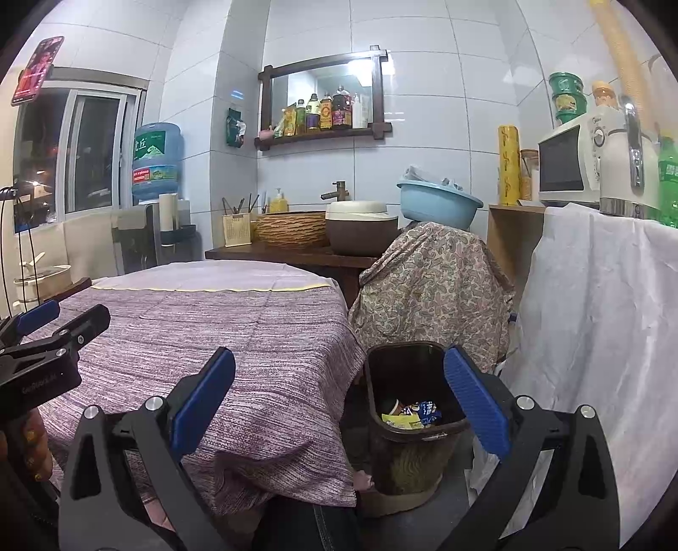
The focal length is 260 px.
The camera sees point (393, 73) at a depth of 41.0in.
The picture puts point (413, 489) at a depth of 17.8in.
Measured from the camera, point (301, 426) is 9.6in away.
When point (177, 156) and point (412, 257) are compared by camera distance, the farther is point (177, 156).
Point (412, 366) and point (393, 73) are 52.9in apart.
